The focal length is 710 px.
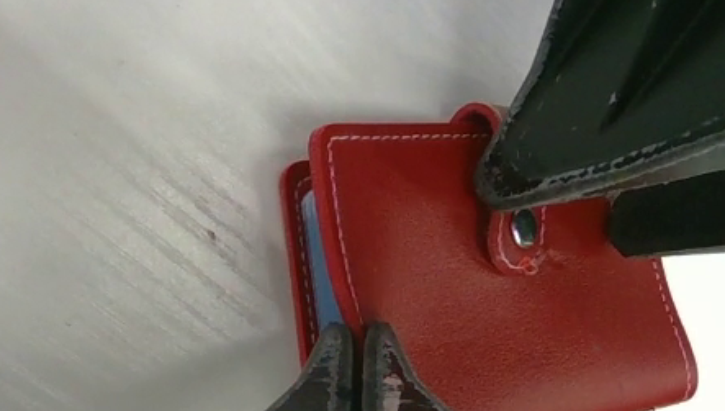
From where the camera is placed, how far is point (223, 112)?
154mm

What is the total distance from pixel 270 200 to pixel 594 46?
0.240ft

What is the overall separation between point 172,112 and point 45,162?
27mm

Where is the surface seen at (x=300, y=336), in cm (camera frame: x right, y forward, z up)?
(-1.3, 15.2, -2.9)

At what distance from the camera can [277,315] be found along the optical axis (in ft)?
0.503

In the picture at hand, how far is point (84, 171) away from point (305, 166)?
4.6 cm

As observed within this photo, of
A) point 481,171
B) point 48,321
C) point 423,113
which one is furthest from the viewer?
point 423,113

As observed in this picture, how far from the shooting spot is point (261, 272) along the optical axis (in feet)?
0.502

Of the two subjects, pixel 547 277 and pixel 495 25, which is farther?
pixel 495 25

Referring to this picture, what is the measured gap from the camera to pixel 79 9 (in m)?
0.144

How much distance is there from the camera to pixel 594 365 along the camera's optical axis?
0.169 meters

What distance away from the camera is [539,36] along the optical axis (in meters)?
0.195

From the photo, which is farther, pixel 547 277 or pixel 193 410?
pixel 547 277

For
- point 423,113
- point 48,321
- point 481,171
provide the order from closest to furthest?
point 48,321, point 481,171, point 423,113

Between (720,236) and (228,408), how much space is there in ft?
0.369

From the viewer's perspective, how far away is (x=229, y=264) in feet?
0.492

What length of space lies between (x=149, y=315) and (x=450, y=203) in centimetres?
6.8

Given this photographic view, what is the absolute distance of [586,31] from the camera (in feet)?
0.446

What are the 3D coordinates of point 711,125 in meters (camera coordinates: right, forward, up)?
(0.052, 0.106, 0.012)

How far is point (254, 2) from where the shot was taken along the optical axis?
16.0 cm

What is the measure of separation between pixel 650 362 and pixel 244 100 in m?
0.119

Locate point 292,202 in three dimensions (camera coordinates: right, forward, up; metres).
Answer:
(-0.015, 0.155, 0.001)
